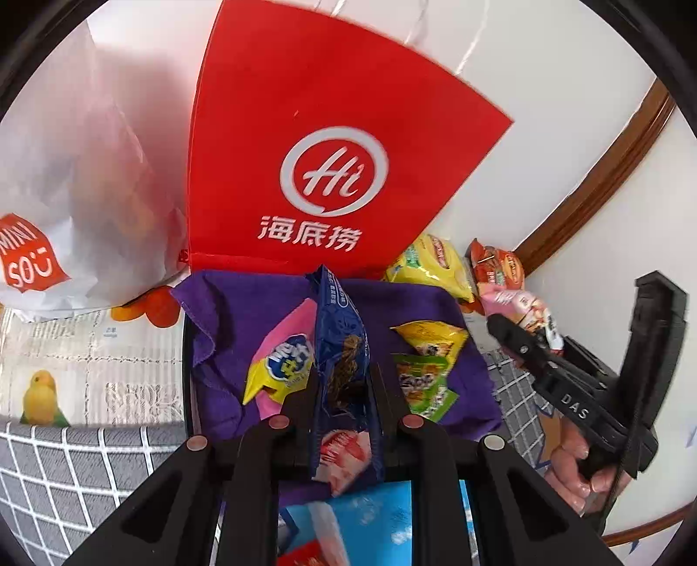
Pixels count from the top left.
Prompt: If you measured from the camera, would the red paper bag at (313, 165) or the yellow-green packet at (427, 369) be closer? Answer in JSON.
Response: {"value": "red paper bag"}

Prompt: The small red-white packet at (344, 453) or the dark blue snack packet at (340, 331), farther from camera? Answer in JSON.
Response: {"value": "small red-white packet"}

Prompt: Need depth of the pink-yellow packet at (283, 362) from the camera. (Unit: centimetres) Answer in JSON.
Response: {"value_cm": 18.6}

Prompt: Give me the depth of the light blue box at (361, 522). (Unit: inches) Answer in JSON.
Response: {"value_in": 5.5}

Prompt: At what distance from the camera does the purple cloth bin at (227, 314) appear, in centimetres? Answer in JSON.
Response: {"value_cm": 24.7}

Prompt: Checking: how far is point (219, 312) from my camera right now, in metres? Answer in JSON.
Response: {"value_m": 0.231}

